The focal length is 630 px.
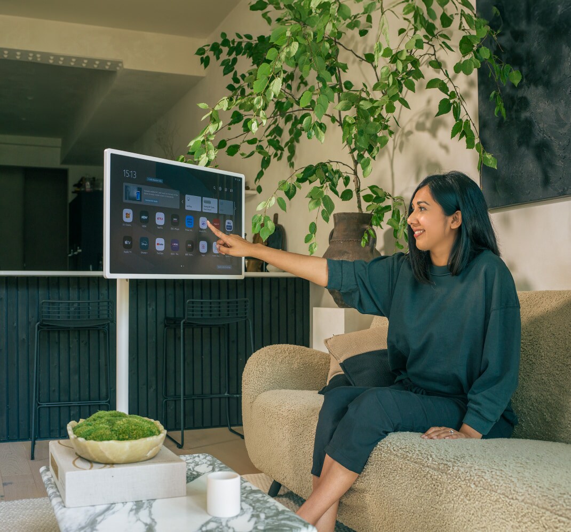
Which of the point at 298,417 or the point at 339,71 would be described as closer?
the point at 298,417

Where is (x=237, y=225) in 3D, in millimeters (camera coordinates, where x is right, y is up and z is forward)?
(-160, 133, 2098)

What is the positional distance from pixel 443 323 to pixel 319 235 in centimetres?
237

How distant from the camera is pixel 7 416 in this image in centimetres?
384

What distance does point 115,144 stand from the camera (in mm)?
8914

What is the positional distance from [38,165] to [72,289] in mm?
6383

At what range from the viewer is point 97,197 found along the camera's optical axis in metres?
8.75

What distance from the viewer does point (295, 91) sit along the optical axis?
4.31 meters

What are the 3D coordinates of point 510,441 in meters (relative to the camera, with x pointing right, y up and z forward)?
(0.59, -0.46, 1.65)

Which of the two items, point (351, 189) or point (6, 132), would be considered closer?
point (351, 189)

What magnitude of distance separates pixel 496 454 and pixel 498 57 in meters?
1.65

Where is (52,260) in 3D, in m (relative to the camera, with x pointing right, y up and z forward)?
(-3.59, 0.09, 9.74)

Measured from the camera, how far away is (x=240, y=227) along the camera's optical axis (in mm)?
2102

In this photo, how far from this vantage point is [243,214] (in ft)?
6.83

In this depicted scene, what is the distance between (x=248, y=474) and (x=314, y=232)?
1196 mm

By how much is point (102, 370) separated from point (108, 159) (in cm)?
260

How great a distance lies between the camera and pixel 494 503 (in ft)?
4.20

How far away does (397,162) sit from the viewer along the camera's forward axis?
329 centimetres

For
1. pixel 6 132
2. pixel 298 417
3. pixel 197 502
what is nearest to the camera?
pixel 197 502

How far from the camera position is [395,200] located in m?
3.05

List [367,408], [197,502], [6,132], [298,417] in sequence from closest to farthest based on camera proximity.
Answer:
[197,502]
[367,408]
[298,417]
[6,132]

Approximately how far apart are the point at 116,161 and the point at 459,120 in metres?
1.42

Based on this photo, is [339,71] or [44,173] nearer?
[339,71]
